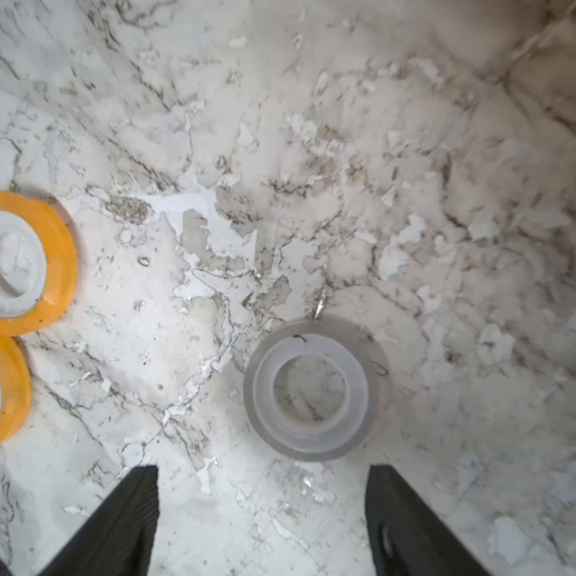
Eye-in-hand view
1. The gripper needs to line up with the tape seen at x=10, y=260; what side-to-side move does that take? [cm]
10.3 cm to the left.
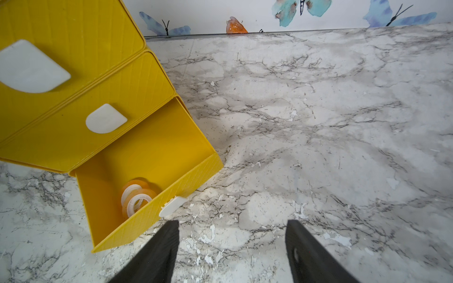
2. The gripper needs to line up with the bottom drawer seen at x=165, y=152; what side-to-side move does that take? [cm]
11.6 cm to the left.
